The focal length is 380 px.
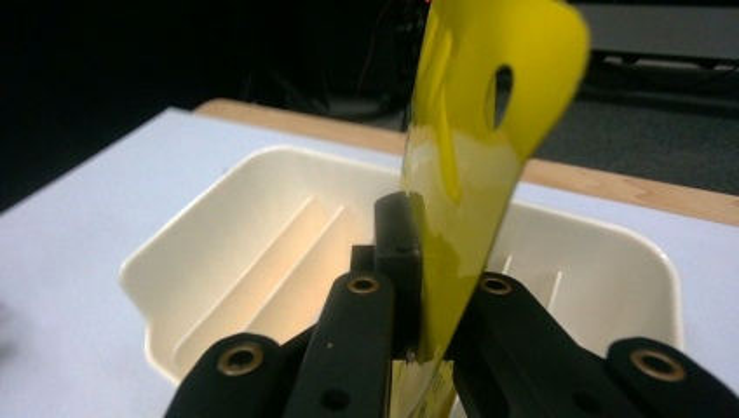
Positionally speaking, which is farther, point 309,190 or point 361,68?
point 361,68

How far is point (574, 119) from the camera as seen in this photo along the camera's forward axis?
1.523 m

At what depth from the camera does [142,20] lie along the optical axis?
904 millimetres

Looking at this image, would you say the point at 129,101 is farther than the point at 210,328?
Yes

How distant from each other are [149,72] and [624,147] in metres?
1.548

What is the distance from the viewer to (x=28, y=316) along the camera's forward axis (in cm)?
28.6

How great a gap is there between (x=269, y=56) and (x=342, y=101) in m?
0.385

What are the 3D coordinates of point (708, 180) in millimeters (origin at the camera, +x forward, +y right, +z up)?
(1202, 1091, 95)

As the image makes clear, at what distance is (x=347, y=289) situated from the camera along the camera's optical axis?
7.3 centimetres

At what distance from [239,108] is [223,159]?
0.461ft

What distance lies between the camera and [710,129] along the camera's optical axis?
1.384 meters

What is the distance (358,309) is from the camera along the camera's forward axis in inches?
2.66

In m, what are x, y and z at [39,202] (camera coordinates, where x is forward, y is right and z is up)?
(0.388, -0.340, 0.007)

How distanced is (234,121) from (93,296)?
10.99 inches

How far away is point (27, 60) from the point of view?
2.332 ft

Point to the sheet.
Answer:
[474,138]

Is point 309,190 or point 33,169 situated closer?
point 309,190

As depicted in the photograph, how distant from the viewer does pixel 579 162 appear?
52.15 inches
